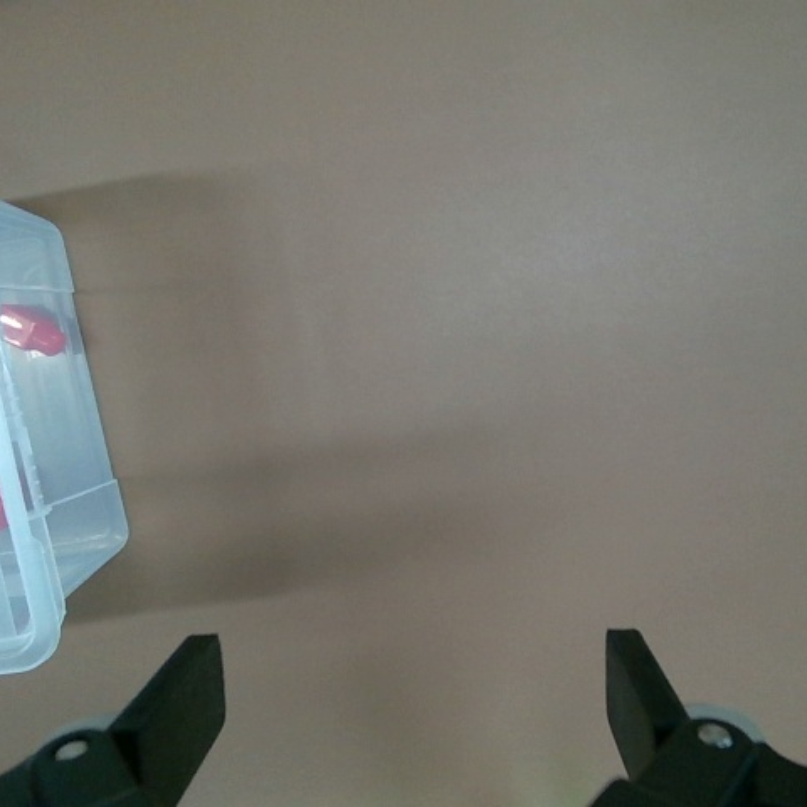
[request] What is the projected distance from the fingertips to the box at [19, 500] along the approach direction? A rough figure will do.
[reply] 301 mm
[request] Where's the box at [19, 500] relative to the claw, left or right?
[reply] left
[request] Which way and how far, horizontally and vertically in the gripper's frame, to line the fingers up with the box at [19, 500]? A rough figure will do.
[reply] left 303 mm, then down 43 mm
